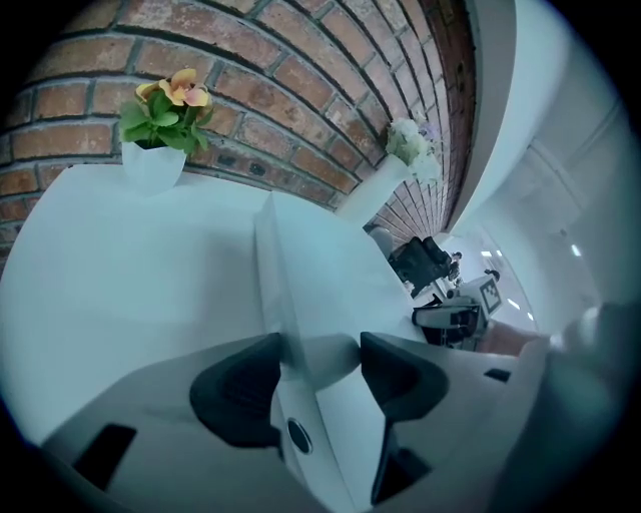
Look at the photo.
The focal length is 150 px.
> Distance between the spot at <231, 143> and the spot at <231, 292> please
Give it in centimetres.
24.3 cm.
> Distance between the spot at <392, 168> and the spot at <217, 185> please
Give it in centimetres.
37.4 cm.
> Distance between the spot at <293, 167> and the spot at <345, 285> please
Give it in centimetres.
29.3 cm.
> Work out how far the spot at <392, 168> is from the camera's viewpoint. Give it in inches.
12.3 in.
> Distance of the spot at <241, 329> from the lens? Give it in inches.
4.9 in.
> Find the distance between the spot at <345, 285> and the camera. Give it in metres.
0.125 m.
